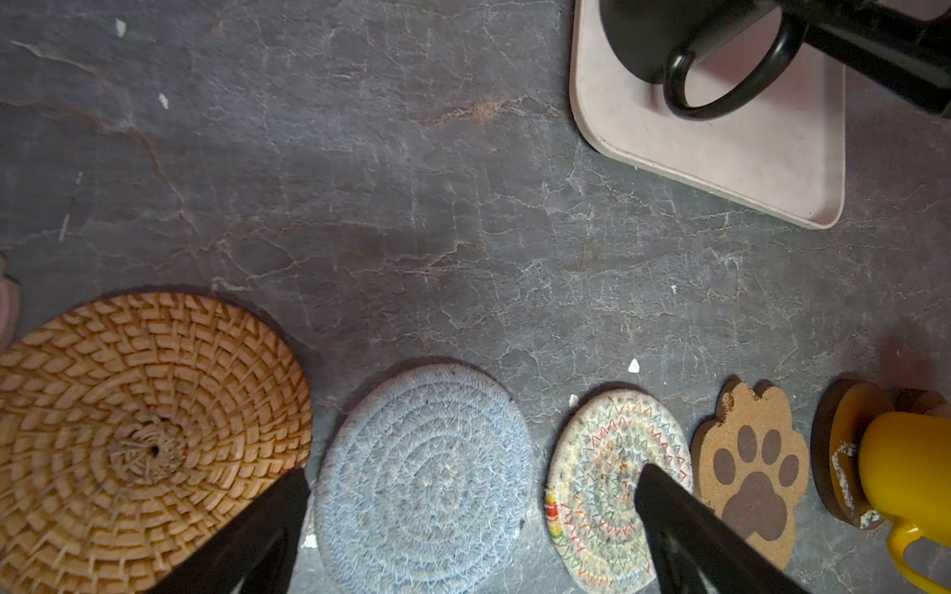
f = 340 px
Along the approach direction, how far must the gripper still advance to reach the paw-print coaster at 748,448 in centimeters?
10
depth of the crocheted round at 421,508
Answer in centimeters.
16
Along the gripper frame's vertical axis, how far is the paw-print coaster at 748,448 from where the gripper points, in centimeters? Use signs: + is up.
-11
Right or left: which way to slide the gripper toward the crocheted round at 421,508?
left
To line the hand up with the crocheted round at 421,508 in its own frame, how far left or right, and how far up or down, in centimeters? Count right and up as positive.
[-2, -6]
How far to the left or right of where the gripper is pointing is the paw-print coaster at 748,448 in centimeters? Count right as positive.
19
